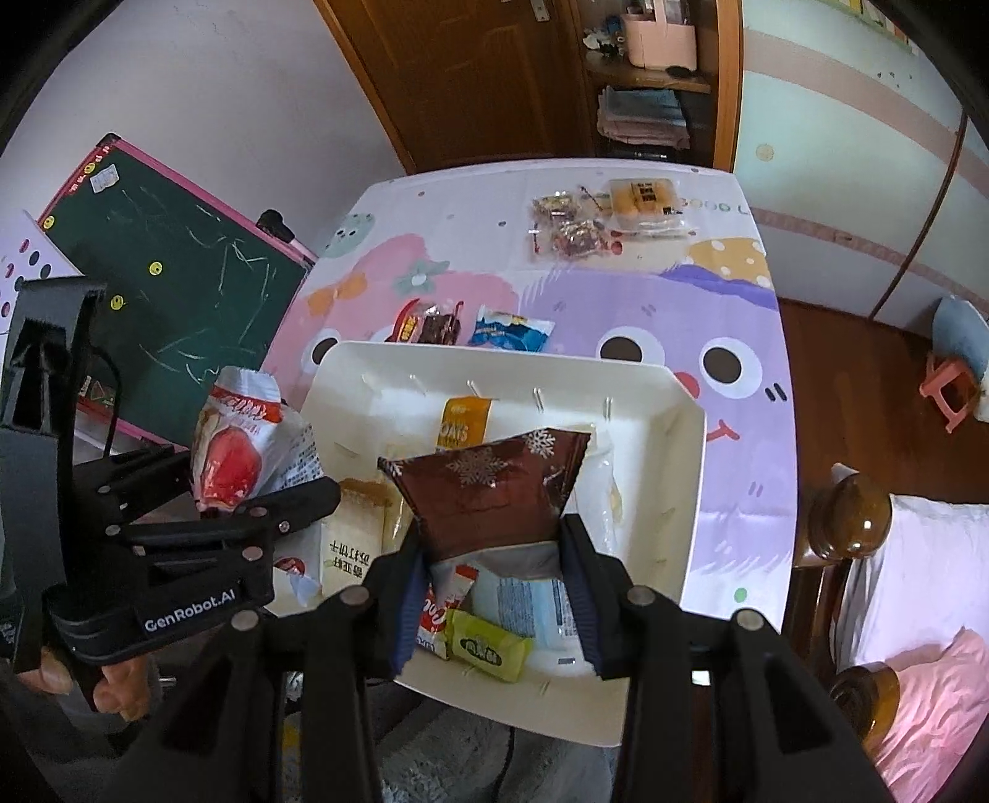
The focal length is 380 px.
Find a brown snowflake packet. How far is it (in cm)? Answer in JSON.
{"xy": [486, 497], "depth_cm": 11.1}
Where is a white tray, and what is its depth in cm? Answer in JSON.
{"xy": [376, 397], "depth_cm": 38.4}
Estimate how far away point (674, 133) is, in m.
0.784
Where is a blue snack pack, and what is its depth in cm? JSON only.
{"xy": [502, 330], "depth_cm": 35.5}
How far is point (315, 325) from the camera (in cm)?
47.4
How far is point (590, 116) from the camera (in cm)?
105.6
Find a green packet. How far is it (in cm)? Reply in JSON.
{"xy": [496, 650], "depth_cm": 23.5}
